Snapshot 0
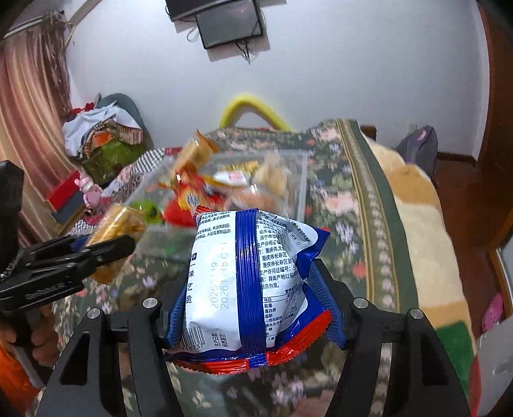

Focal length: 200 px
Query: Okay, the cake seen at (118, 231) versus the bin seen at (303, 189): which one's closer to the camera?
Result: cake
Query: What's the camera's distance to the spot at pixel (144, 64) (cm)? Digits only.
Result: 110.8
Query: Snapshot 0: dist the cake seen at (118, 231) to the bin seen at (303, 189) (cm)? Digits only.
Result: 19.0
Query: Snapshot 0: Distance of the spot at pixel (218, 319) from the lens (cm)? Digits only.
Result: 7.1
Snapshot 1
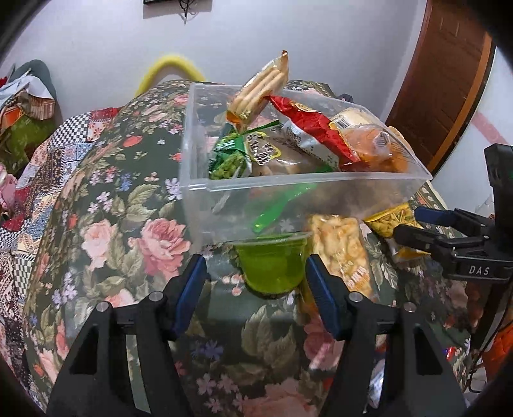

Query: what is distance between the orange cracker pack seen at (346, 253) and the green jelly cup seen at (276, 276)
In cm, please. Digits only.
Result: 5.2
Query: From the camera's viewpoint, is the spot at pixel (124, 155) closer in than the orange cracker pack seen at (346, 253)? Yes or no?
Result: No
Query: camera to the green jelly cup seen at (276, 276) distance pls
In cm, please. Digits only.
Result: 12.6
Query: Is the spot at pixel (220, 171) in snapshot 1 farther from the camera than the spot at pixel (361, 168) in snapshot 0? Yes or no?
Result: No
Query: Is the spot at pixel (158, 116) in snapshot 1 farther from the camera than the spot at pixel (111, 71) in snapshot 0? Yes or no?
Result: No
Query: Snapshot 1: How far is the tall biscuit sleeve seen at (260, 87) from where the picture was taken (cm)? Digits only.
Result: 16.4
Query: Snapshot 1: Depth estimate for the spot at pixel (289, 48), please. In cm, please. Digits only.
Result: 102.9
